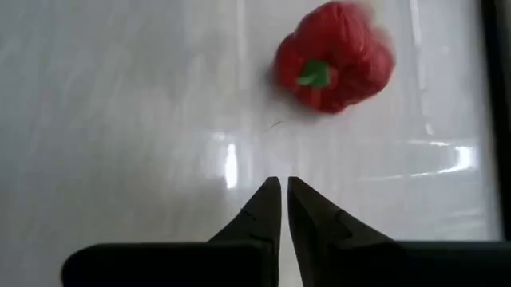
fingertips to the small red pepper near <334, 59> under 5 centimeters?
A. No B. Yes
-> A
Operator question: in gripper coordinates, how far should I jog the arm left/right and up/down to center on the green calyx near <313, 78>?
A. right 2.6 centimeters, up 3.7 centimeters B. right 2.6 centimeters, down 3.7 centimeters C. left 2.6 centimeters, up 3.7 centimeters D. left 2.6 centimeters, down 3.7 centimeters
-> A
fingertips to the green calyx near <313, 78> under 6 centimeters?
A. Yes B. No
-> B
